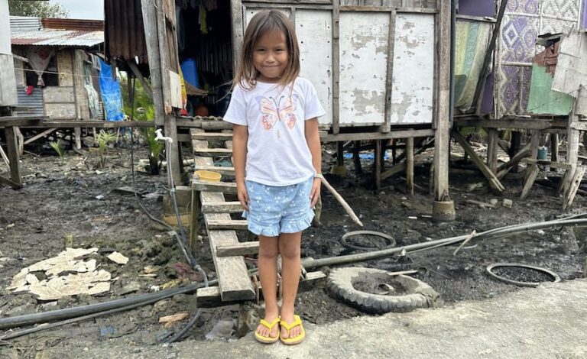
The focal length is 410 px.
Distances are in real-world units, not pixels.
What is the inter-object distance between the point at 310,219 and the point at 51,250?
13.2 ft

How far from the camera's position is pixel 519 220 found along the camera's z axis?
267 inches

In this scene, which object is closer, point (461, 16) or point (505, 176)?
point (461, 16)

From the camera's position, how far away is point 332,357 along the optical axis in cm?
229

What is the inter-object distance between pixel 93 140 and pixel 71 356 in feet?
48.5

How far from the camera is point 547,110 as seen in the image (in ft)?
24.4

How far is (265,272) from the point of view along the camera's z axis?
241 cm

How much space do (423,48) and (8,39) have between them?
311 inches

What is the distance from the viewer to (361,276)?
3.78 metres

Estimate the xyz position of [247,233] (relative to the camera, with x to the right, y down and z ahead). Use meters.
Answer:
(-0.51, 0.60, 4.58)

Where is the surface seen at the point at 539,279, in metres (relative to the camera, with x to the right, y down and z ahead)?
(2.65, 1.07, 4.45)

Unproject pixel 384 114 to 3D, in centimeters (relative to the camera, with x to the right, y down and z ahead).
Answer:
(137, -99, 623)

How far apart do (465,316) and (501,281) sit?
1.83 metres

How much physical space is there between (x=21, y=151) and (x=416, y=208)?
12658mm

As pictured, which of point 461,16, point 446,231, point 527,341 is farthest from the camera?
point 461,16

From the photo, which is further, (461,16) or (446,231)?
(461,16)

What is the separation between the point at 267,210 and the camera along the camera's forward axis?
2279 mm

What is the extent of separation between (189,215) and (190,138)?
1163 millimetres

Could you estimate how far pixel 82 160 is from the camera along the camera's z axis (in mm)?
12898

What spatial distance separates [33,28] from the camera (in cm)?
1586

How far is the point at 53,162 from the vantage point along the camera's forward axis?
496 inches

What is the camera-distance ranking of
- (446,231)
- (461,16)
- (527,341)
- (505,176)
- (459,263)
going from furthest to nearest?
(505,176), (461,16), (446,231), (459,263), (527,341)

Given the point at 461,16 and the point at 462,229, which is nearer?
the point at 462,229
